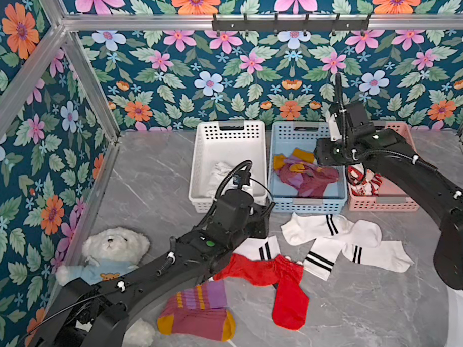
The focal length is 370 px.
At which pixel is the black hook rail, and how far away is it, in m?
(275, 26), 0.935 m
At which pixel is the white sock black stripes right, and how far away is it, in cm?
(301, 229), 99.8 cm
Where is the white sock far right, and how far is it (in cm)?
(366, 247), 96.6 cm
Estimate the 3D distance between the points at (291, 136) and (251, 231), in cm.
48.3
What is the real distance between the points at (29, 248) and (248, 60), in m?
0.73
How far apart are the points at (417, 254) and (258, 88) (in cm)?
65.2
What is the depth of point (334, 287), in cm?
90.1
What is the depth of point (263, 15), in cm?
95.1
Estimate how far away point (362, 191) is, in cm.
101.8
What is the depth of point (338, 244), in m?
0.96
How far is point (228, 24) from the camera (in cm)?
93.5
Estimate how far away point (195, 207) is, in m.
1.01
